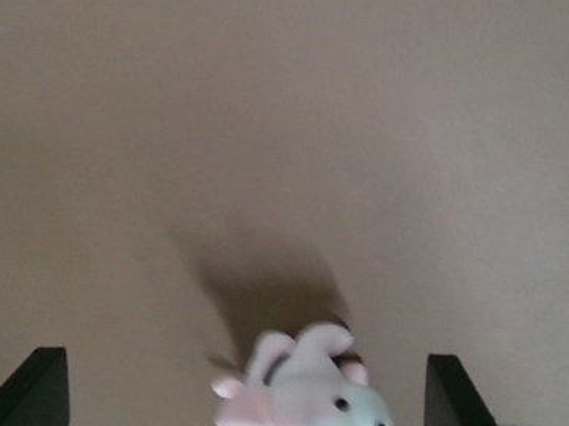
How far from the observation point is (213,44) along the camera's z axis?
0.48 meters

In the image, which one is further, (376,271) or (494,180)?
(376,271)

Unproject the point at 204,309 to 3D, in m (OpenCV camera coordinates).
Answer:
(-0.076, 0.091, 0.590)

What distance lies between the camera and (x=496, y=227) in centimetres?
52.5

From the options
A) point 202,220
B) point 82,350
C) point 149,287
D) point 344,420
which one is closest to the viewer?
point 344,420

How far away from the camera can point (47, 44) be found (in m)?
0.49

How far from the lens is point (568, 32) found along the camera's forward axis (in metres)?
0.45

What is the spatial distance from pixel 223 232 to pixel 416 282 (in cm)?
18.0

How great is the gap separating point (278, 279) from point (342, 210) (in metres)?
0.09

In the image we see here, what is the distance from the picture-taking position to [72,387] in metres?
0.65

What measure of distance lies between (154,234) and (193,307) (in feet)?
0.28

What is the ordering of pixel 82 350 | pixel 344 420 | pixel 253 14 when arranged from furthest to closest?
pixel 82 350 → pixel 344 420 → pixel 253 14

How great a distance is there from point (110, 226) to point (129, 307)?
88mm

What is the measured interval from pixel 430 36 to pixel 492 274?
222mm

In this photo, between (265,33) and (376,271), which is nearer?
(265,33)

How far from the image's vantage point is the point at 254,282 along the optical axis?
1.875ft

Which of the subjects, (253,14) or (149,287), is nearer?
(253,14)

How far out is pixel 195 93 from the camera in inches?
19.60

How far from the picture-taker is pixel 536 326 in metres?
0.57

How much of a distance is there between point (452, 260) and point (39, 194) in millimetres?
377

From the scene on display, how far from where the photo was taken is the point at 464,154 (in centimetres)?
49.8

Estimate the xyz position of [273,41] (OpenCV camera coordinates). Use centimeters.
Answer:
(-0.9, -13.6, 47.3)

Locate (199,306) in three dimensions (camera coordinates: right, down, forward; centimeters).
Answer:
(-8.1, 8.8, 58.9)
